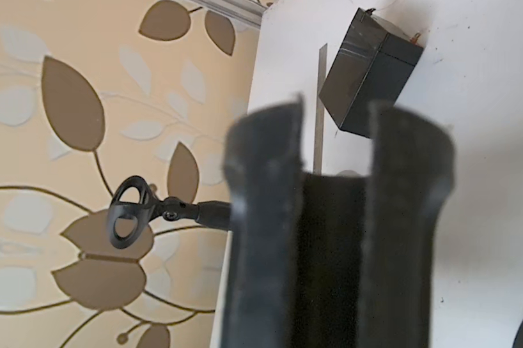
Side to side, the width of the black box at pixel <376, 61> is about 3.0 inches.
